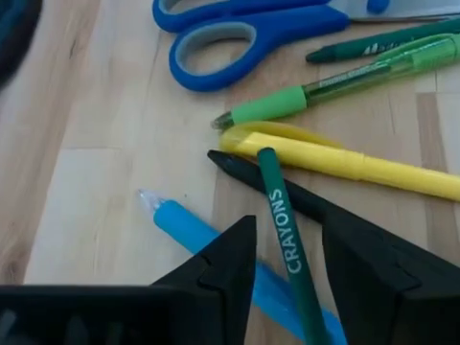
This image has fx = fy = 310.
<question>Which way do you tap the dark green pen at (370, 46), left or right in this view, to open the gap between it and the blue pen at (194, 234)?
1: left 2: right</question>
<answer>2</answer>
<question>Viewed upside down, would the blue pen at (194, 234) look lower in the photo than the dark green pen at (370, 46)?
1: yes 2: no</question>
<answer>2</answer>
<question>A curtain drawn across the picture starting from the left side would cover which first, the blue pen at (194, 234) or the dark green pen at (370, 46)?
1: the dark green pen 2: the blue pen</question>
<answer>2</answer>
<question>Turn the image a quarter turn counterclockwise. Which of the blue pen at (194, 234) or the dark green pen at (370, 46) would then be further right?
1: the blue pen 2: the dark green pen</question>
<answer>1</answer>
